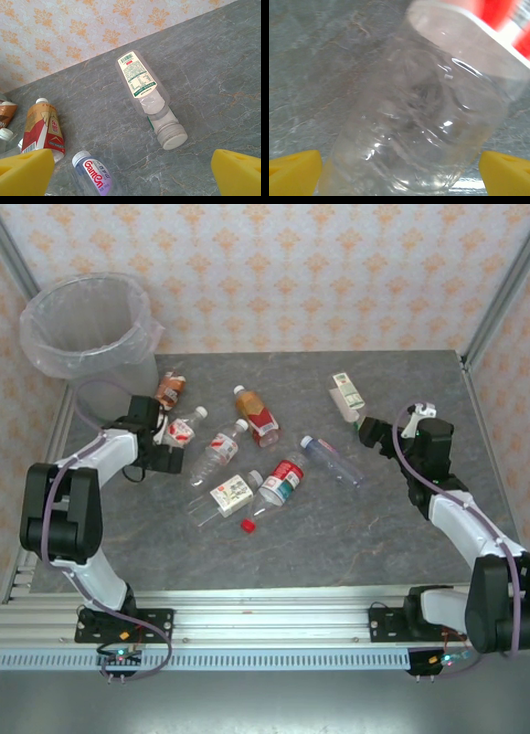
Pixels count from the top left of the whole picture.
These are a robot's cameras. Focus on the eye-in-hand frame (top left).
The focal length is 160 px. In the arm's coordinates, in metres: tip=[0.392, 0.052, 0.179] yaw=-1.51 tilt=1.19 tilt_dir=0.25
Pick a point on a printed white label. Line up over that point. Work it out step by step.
Printed white label: at (142, 87)
Going straight down, the gripper lands at: (186, 195)
Error right in the picture: about -0.026 m
Error up in the picture: about 0.144 m
Picture right, in the arm's axes = (cos(yaw), sin(yaw)) = (cos(-1.51), sin(-1.51)) = (0.061, -0.998)
Picture up, in the arm's axes = (-sin(yaw), cos(yaw)) = (0.998, 0.061)
Move = error right * picture right + error up * picture up = -0.026 * (0.061, -0.998) + 0.144 * (0.998, 0.061) = (0.142, 0.035) m
Target = tip + move = (0.392, 0.052) + (0.142, 0.035) = (0.534, 0.087) m
Length of the move = sqrt(0.142^2 + 0.035^2) = 0.146 m
Already lined up (within 0.02 m)? 0.146 >= 0.02, so no
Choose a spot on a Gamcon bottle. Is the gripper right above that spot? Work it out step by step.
Gamcon bottle: at (96, 177)
Going straight down, the gripper lands at: (186, 195)
Error right in the picture: about -0.108 m
Error up in the picture: about 0.021 m
Picture right, in the arm's axes = (cos(yaw), sin(yaw)) = (cos(-1.51), sin(-1.51)) = (0.061, -0.998)
Picture up, in the arm's axes = (-sin(yaw), cos(yaw)) = (0.998, 0.061)
Move = error right * picture right + error up * picture up = -0.108 * (0.061, -0.998) + 0.021 * (0.998, 0.061) = (0.014, 0.109) m
Target = tip + move = (0.392, 0.052) + (0.014, 0.109) = (0.406, 0.161) m
Length of the move = sqrt(0.014^2 + 0.109^2) = 0.110 m
Lined up (within 0.02 m)? 0.110 >= 0.02, so no
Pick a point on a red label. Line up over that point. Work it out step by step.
Red label: at (42, 130)
Going straight down, the gripper lands at: (186, 195)
Error right in the picture: about -0.243 m
Error up in the picture: about 0.117 m
Picture right, in the arm's axes = (cos(yaw), sin(yaw)) = (cos(-1.51), sin(-1.51)) = (0.061, -0.998)
Picture up, in the arm's axes = (-sin(yaw), cos(yaw)) = (0.998, 0.061)
Move = error right * picture right + error up * picture up = -0.243 * (0.061, -0.998) + 0.117 * (0.998, 0.061) = (0.102, 0.250) m
Target = tip + move = (0.392, 0.052) + (0.102, 0.250) = (0.494, 0.302) m
Length of the move = sqrt(0.102^2 + 0.250^2) = 0.270 m
Already lined up (within 0.02 m)? 0.270 >= 0.02, so no
